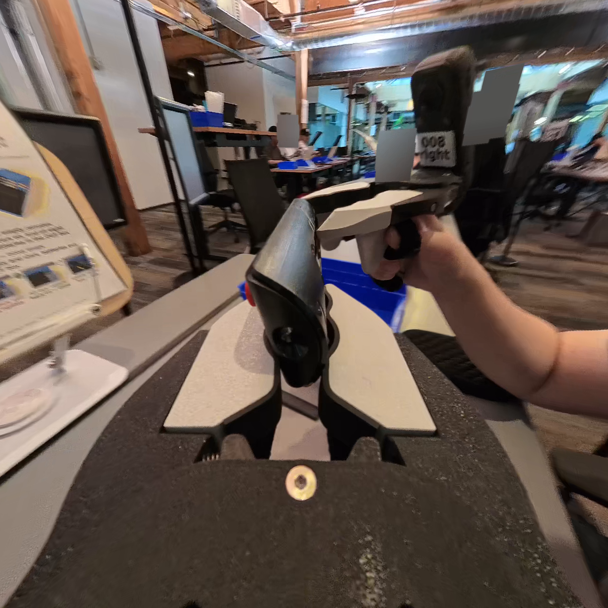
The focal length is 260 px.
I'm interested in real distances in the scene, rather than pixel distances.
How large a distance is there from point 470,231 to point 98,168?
2061 mm

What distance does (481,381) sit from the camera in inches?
14.80

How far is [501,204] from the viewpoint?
1601 millimetres

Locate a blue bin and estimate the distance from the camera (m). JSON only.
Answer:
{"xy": [362, 286], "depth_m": 0.591}

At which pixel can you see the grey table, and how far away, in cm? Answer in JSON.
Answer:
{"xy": [184, 306], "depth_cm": 61.1}

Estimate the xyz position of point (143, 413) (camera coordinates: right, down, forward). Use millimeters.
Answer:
(-41, 28, 65)

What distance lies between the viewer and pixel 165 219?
431.9cm

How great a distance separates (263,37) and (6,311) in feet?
20.291

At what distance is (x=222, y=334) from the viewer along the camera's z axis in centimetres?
9.2

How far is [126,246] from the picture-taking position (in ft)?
9.135

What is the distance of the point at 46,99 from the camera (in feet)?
10.302

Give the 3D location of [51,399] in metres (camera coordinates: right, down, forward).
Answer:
(-0.368, 0.139, 0.371)

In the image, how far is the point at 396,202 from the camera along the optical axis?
188mm

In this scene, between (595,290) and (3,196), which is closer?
(3,196)

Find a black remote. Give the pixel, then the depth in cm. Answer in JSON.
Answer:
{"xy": [289, 279], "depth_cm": 7.2}

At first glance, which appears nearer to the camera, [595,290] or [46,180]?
[46,180]

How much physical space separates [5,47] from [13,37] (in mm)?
617

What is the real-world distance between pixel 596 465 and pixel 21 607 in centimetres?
67.8

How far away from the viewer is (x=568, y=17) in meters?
3.741

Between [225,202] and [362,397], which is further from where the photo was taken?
[225,202]
